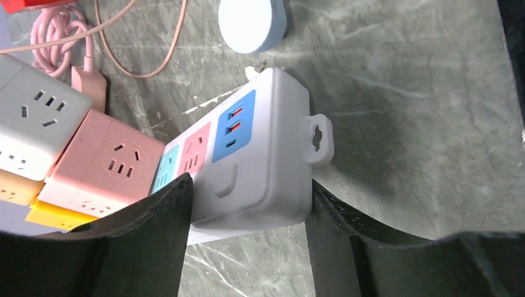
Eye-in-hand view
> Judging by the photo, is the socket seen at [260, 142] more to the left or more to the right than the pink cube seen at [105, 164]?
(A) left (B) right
(B) right
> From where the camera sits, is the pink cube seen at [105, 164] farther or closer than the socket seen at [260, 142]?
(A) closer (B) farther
(B) farther
